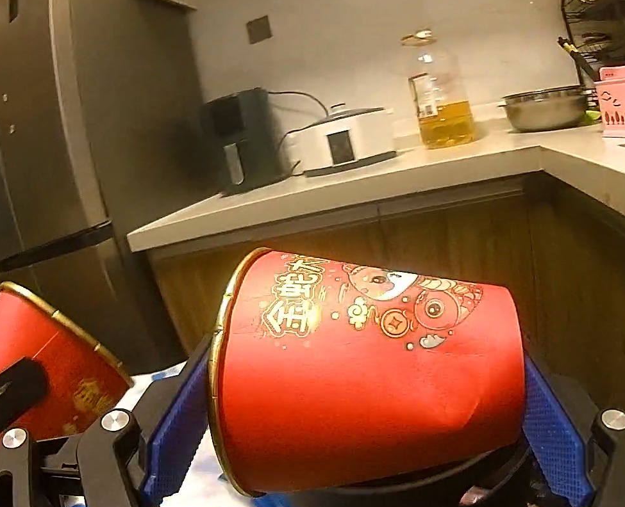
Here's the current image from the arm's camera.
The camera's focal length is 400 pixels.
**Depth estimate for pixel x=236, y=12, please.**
124.3 cm.

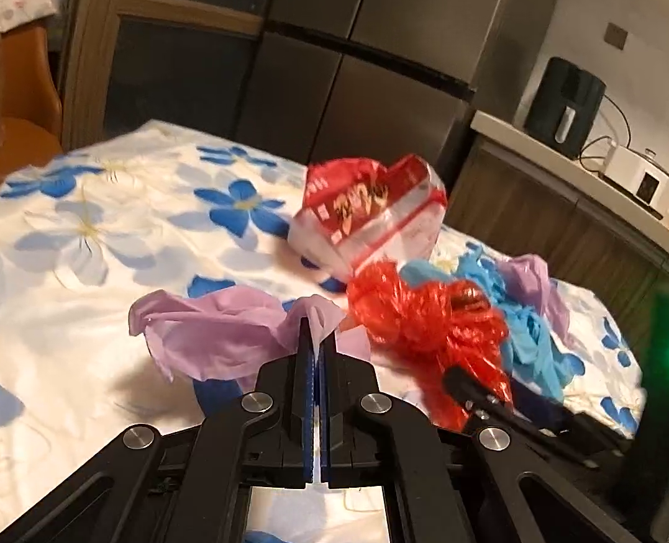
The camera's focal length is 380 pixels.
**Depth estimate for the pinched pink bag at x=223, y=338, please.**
13.6 cm.

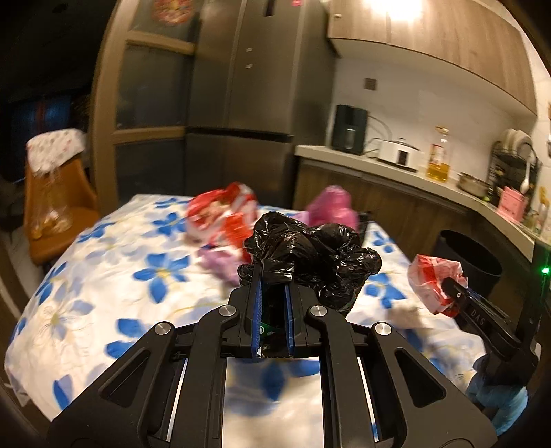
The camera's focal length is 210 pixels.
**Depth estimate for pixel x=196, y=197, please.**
39.3 cm.

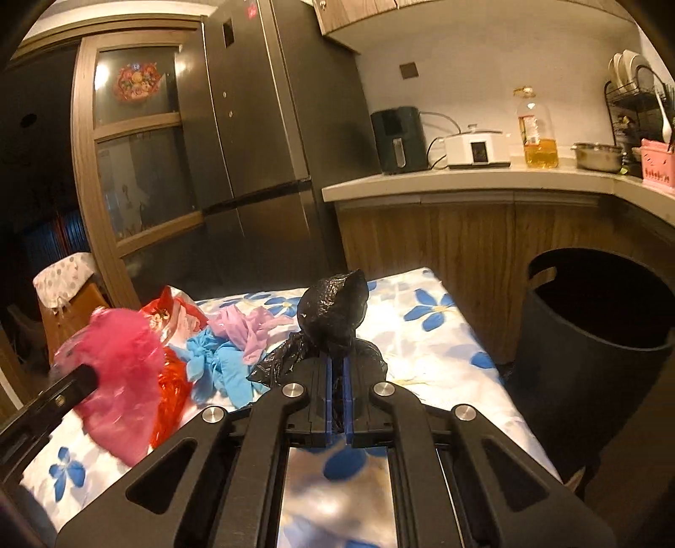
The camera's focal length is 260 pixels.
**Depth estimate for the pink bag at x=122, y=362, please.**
11.3 cm.

